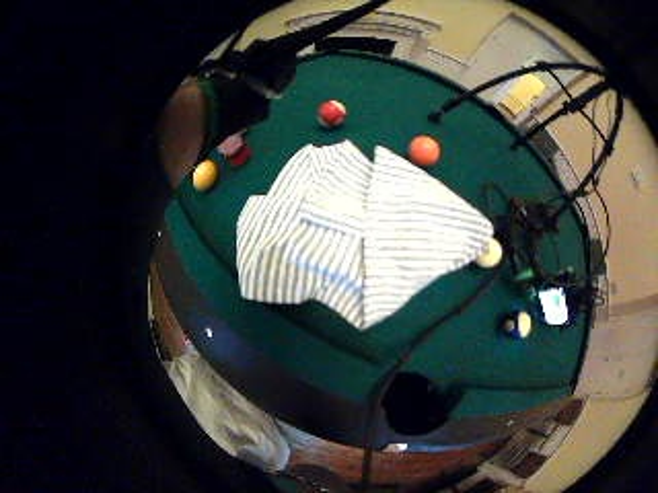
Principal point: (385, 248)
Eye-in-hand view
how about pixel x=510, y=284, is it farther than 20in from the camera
Nope
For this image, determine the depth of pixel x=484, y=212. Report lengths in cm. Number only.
32.4
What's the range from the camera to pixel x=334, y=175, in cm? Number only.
24.3
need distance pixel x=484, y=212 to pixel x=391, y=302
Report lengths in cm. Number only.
28.0
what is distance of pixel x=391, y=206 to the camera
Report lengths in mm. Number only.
227
